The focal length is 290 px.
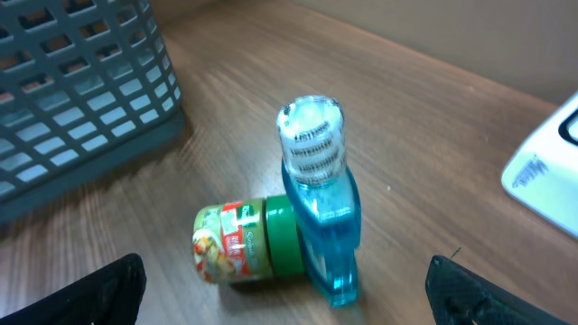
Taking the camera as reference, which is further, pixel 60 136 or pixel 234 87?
pixel 234 87

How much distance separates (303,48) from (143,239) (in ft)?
1.329

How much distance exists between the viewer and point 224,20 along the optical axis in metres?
0.669

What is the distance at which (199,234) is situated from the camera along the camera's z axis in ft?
0.748

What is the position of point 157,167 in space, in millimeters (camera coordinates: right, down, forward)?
(-167, 7, 380)

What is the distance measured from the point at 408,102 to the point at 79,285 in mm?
399

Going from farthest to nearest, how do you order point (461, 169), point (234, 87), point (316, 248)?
point (234, 87) > point (461, 169) > point (316, 248)

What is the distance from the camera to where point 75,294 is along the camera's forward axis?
0.065 meters

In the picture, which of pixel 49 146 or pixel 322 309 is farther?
pixel 49 146

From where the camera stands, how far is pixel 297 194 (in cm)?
15.7

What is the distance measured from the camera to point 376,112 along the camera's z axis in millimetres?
387

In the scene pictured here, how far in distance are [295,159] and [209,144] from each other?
0.280m

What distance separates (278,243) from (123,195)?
0.238 metres

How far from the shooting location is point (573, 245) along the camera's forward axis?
0.242 m

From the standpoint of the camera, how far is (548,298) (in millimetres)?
221

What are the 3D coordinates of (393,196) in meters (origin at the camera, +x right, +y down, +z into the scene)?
(0.110, 0.035, 0.299)

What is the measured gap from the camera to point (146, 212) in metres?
0.335

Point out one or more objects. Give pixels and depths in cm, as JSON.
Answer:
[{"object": "basket", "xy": [81, 90], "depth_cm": 30.7}, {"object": "green-lidded jar", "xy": [244, 239], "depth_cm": 22.1}, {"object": "blue liquid bottle", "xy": [318, 199], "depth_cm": 15.0}]
